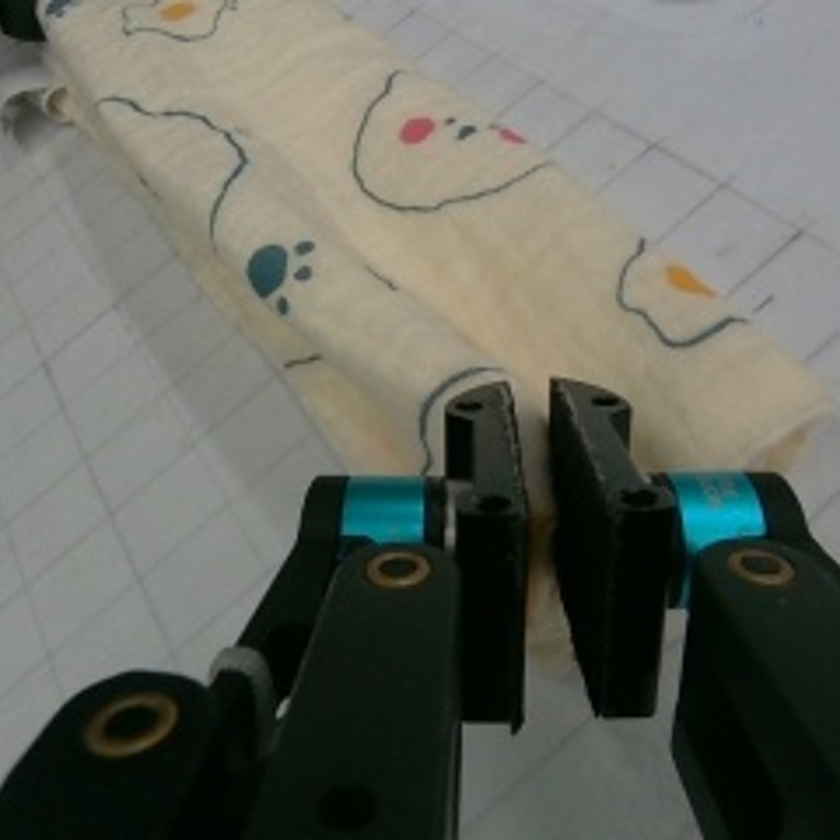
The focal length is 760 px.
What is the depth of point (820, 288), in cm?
13.4
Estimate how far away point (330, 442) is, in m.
0.154
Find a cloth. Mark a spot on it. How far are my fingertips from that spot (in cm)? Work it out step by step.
Where the fingertips would meet: at (510, 463), depth ≈ 11.2 cm
Cloth: at (421, 271), depth ≈ 16.0 cm
Forward = object depth - fingertip depth = 16.0 - 11.2 = 4.8 cm
Right of the fingertips ≈ -1.5 cm
Down from the fingertips ≈ -3.8 cm
Straight-line distance = √(forward² + right² + down²) = √(4.8² + (-1.5)² + (-3.8)²) = 6.3 cm
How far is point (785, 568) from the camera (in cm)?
6.9
